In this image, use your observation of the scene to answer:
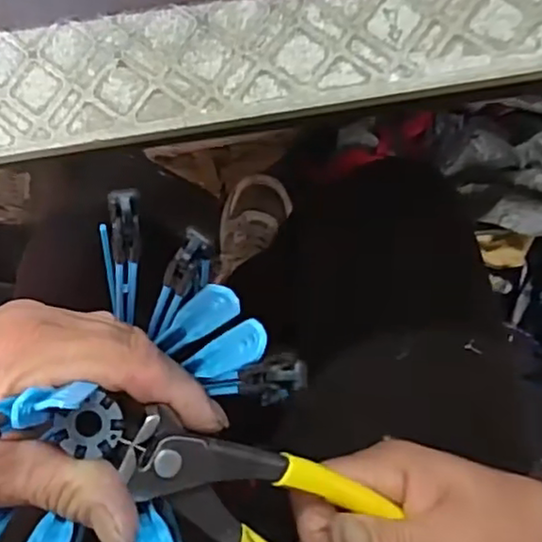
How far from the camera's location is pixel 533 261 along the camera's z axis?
38.36 inches

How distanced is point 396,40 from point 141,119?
0.334 feet

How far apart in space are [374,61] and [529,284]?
0.793 meters

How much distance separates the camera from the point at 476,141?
893 mm

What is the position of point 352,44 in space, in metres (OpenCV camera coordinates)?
(0.028, -0.087, 0.258)

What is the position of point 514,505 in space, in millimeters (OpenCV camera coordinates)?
(92, 92, 270)

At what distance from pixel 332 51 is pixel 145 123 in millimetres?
77

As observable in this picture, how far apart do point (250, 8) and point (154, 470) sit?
179 mm

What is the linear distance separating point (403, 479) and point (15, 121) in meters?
0.214

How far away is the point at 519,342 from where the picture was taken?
994mm

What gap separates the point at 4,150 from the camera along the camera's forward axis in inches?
10.06

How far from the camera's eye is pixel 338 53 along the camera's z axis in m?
0.257

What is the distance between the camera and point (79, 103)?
25.6cm

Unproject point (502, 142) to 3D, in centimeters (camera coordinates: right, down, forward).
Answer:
(27.6, -15.9, 86.6)

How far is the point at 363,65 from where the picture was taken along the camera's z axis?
0.256 metres

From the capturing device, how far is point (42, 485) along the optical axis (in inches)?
7.64

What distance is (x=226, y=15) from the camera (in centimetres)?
25.9
